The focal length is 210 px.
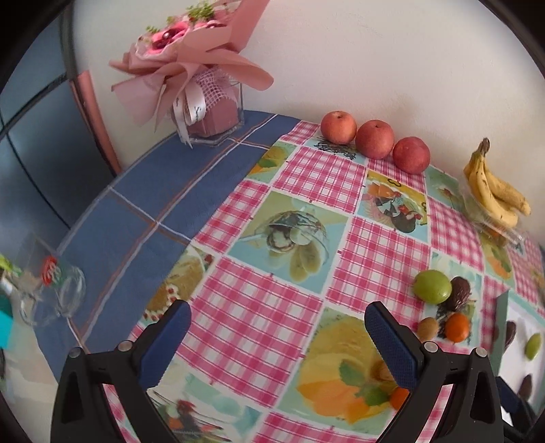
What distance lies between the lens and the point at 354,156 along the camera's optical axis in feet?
1.132

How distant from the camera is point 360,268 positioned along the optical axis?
0.225 meters

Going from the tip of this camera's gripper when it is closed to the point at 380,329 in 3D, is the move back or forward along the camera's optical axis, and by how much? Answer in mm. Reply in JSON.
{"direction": "back", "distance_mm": 45}

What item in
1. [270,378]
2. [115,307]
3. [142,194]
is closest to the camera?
[270,378]

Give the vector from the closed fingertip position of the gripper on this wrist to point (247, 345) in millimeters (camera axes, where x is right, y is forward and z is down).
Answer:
(-27, 51, 66)

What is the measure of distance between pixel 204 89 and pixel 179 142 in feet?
0.599

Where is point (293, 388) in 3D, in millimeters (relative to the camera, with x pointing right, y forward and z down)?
(16, 157, 137)

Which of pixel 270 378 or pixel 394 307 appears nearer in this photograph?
pixel 270 378

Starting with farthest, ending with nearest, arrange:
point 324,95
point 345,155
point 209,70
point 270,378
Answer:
point 324,95 → point 345,155 → point 209,70 → point 270,378

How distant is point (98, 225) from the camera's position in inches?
10.53

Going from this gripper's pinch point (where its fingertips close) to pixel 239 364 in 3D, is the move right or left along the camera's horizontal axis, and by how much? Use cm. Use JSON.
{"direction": "left", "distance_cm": 3.4}

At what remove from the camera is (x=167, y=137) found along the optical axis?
41.4cm

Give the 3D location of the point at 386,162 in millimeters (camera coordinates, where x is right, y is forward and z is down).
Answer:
(215, 348, -151)

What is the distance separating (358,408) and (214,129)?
1.567 feet

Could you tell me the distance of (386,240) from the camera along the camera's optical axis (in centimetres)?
24.3

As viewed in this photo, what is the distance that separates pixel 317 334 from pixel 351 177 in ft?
0.775

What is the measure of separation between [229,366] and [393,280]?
20.0 cm

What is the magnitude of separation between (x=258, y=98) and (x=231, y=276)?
45.3 cm

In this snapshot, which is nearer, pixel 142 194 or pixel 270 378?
pixel 270 378

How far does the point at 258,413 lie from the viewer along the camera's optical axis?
142 mm

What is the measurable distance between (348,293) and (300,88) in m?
0.436

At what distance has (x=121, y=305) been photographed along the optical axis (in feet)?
0.644

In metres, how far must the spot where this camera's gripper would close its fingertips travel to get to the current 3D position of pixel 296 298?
0.083

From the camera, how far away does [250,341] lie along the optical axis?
0.183 meters

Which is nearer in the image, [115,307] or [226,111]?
[115,307]

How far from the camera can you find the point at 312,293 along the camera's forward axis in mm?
209

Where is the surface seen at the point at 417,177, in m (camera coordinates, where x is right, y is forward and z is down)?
(0.276, 0.328, -0.123)
